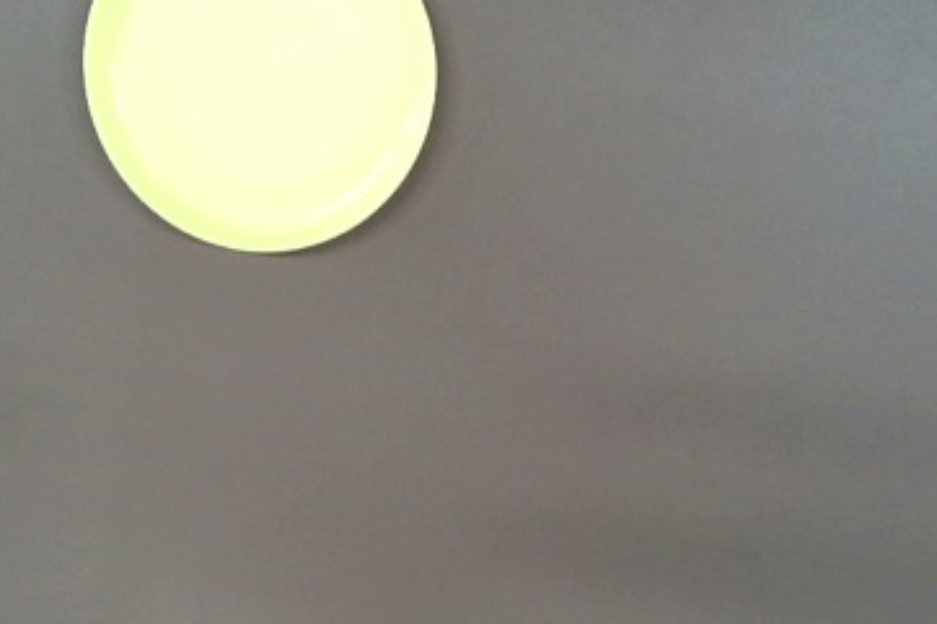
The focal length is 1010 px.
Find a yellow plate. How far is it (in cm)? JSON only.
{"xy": [260, 47], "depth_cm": 53.4}
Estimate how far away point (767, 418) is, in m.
0.600
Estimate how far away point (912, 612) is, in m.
0.639
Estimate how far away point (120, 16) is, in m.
0.526
